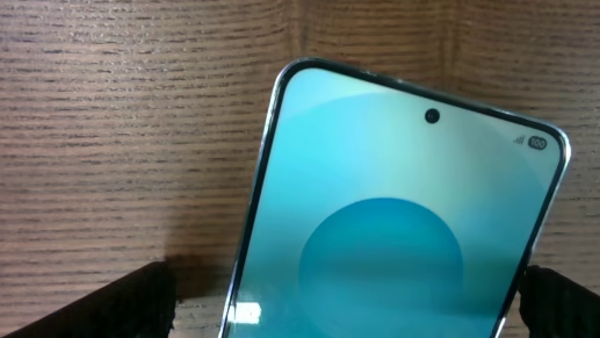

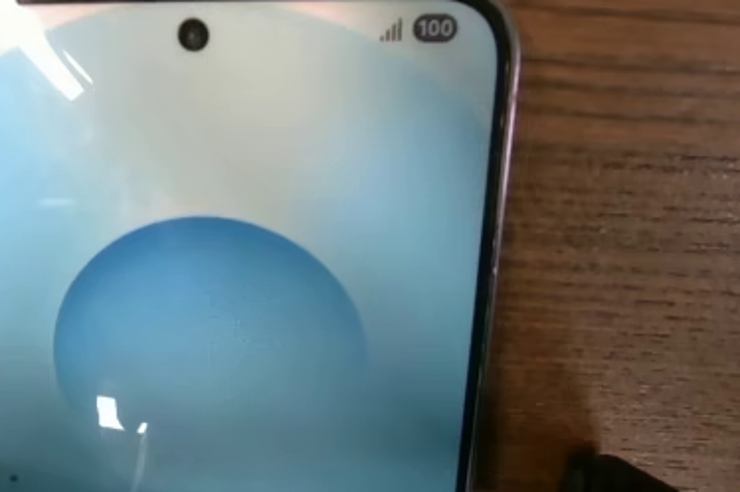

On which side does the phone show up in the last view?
left
